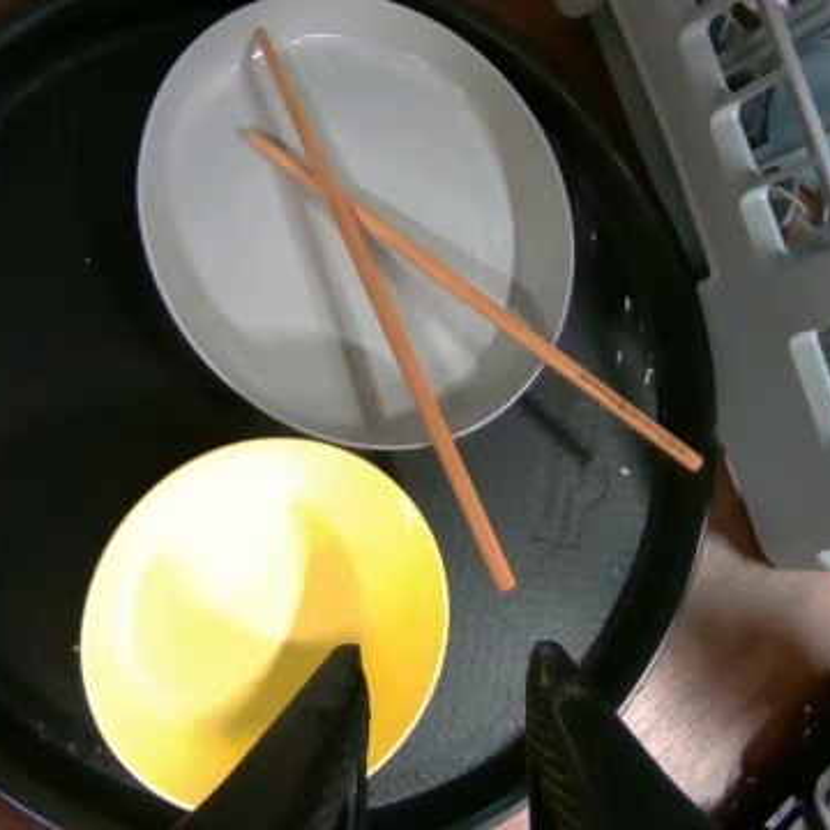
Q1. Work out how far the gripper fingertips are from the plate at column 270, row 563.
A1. About 204 millimeters from the plate at column 270, row 563.

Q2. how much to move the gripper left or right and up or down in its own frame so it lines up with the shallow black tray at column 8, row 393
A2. The alignment correction needed for the shallow black tray at column 8, row 393 in the end effector's frame is 152 millimeters left and 32 millimeters down.

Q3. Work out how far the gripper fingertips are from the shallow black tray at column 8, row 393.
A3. About 224 millimeters from the shallow black tray at column 8, row 393.

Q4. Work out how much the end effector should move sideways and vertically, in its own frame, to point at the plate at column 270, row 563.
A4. Aligning the claw with the plate at column 270, row 563 in gripper coordinates takes 69 millimeters left and 104 millimeters down.

